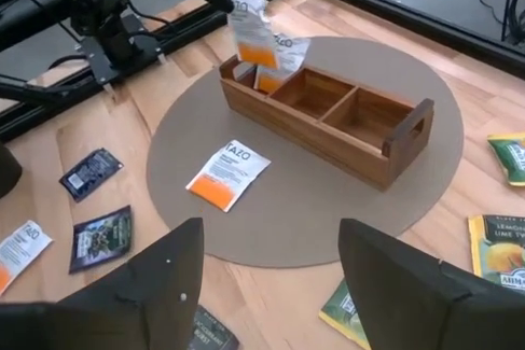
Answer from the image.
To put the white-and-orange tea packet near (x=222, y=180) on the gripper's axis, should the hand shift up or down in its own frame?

down

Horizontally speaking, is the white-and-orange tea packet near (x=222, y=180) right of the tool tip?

nope

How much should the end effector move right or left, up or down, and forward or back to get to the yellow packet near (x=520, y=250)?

21.0 cm to the right, 9.9 cm down, 14.3 cm forward

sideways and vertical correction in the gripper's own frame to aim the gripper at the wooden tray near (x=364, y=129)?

12.5 cm to the right, 3.5 cm down

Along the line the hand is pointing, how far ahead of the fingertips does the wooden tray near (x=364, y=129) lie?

28.8 cm

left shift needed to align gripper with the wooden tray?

nope

